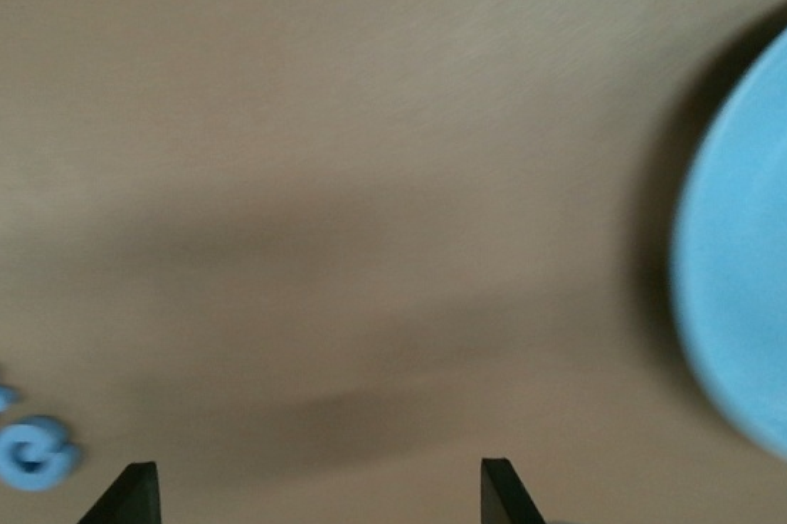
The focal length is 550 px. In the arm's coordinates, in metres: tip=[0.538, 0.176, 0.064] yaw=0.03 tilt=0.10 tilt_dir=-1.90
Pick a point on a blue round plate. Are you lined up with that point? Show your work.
Blue round plate: at (740, 242)
Going straight down, the gripper lands at: (334, 377)
Gap right in the picture ~ 0.160 m
Gap up in the picture ~ 0.057 m
Picture right, in the arm's axes = (cos(yaw), sin(yaw)) = (cos(0.03), sin(0.03)) = (1.000, 0.030)
Picture up, in the arm's axes = (-sin(yaw), cos(yaw)) = (-0.030, 1.000)
Move = gap right * picture right + gap up * picture up = 0.160 * (1.000, 0.030) + 0.057 * (-0.030, 1.000) = (0.158, 0.062) m
New position = tip + move = (0.538, 0.176) + (0.158, 0.062) = (0.696, 0.238) m
Length of the move = sqrt(0.158**2 + 0.062**2) = 0.170 m
Lined up (within 0.02 m)? 0.170 >= 0.02, so no
